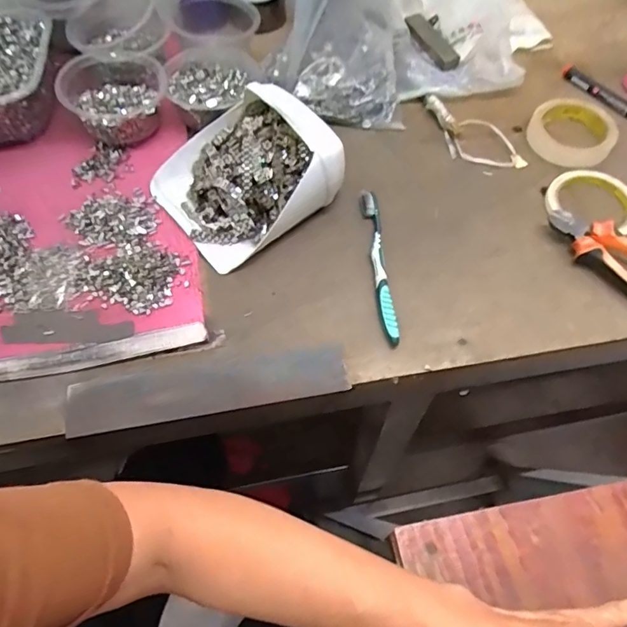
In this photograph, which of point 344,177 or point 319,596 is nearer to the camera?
point 319,596

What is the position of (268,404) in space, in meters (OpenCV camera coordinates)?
(-0.040, 0.080, 0.446)

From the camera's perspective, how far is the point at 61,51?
26.26 inches

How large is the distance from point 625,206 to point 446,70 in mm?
285

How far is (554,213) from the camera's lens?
537 millimetres

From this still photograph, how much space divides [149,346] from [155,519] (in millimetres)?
183

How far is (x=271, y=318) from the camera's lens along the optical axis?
1.622 feet

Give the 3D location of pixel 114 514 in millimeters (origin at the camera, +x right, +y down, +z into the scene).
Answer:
(-118, 119, 301)

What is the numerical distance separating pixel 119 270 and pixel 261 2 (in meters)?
0.456

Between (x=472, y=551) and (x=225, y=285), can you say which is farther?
(x=225, y=285)

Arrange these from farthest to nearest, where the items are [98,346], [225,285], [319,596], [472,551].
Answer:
[225,285] → [98,346] → [472,551] → [319,596]

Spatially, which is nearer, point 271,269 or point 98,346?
point 98,346

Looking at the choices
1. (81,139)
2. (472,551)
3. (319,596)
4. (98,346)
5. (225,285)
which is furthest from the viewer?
(81,139)

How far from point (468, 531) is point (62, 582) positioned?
31.5 cm

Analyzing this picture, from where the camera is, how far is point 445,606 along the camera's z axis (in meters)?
0.305

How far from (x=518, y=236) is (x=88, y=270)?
0.445 m

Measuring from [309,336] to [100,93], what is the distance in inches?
14.75

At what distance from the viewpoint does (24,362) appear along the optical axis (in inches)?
18.08

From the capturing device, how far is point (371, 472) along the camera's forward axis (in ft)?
2.837

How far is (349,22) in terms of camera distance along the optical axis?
61.5 centimetres

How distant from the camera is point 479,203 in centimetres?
56.4

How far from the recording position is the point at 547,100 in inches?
24.70

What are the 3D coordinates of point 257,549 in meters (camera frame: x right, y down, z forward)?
(-0.035, 0.148, 0.319)
